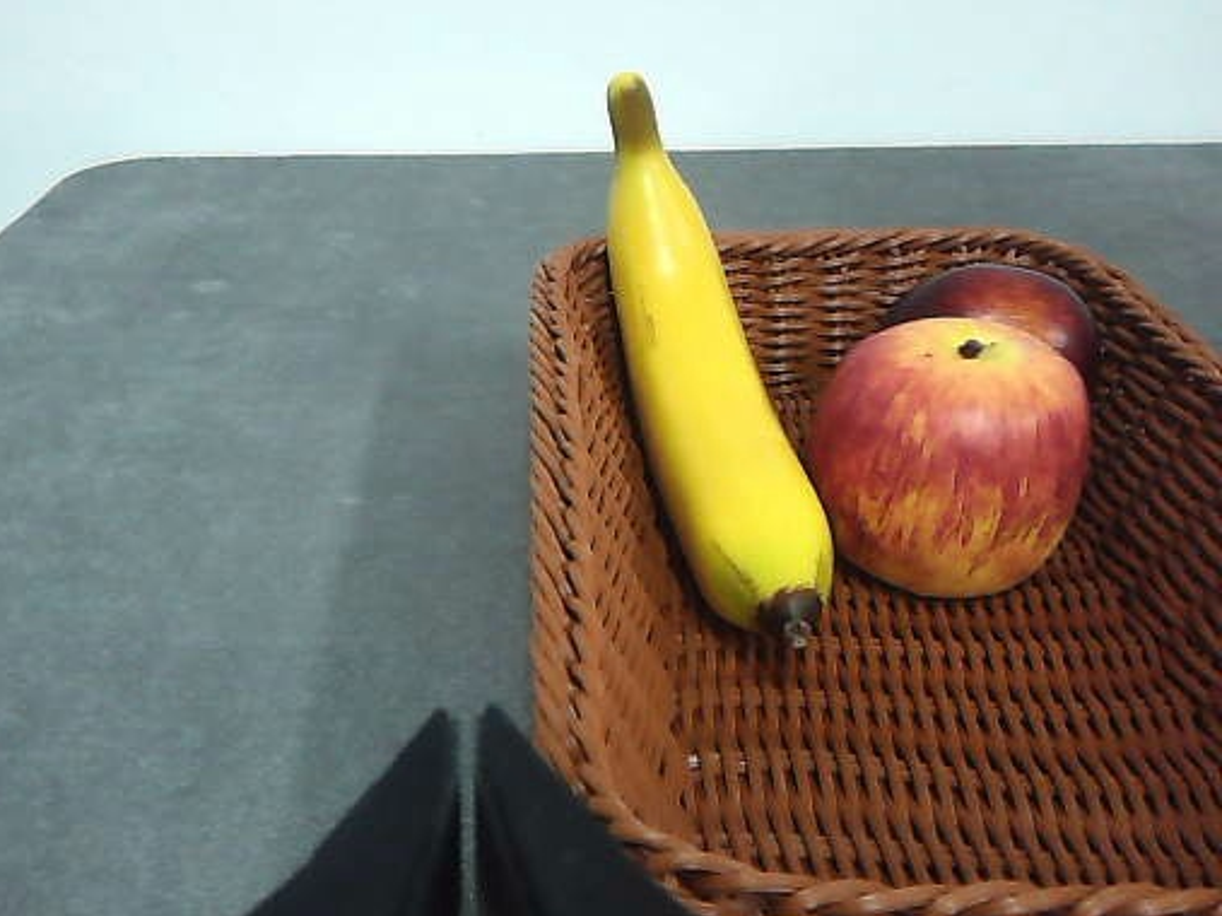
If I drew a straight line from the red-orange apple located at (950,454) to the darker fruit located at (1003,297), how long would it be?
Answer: ~0.082 m
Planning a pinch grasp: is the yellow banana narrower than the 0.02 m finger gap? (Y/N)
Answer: N
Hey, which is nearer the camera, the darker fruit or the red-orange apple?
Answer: The red-orange apple is closer to the camera.
